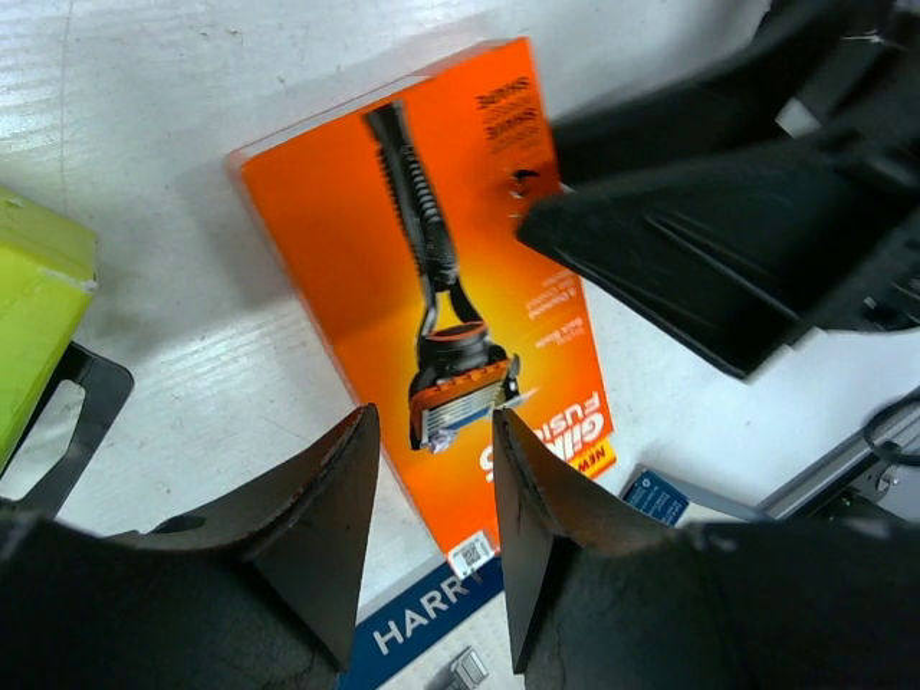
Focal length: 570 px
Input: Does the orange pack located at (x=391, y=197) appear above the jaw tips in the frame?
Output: yes
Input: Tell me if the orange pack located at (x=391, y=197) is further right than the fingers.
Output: no
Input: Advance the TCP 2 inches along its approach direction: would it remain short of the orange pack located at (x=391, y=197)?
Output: yes
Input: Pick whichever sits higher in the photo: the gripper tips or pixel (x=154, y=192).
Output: pixel (x=154, y=192)
